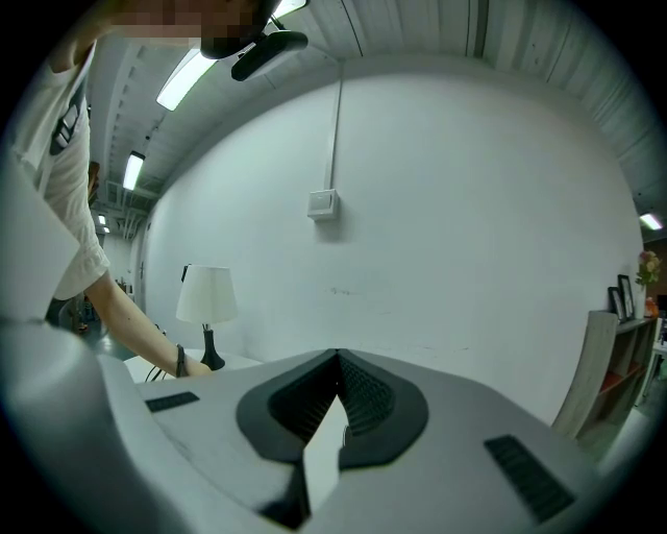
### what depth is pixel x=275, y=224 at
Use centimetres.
56.0

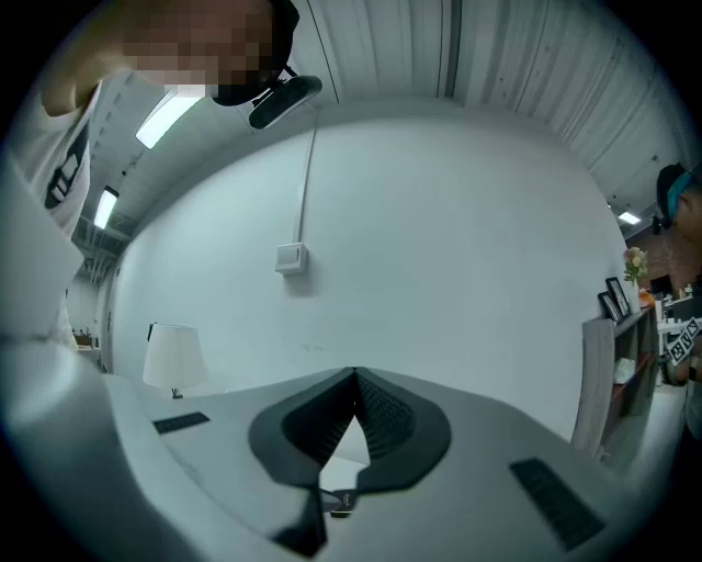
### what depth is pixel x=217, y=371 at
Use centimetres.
46.5

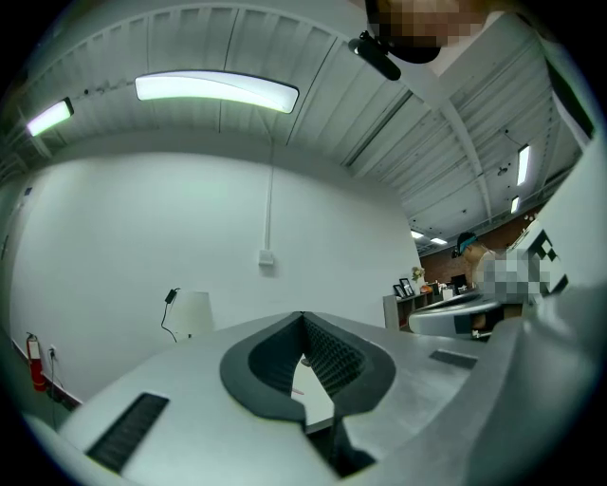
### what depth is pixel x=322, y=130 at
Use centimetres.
123.8

